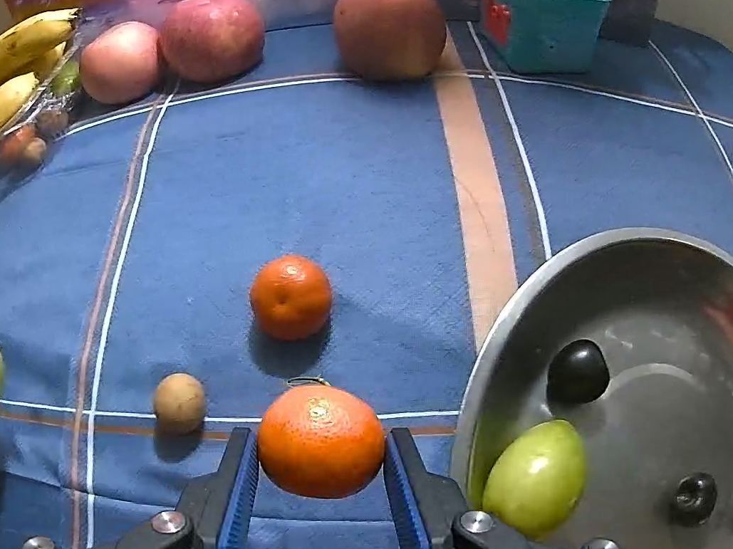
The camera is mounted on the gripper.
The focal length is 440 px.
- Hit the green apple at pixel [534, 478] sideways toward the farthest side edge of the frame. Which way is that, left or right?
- Left.
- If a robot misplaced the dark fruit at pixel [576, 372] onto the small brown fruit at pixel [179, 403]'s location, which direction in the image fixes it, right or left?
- Right.
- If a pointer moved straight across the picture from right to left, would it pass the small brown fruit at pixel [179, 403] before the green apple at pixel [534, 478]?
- No.
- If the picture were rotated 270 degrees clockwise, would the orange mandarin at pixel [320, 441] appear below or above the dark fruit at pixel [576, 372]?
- Below.
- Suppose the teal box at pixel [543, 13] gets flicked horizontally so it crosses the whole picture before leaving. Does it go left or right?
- Left.
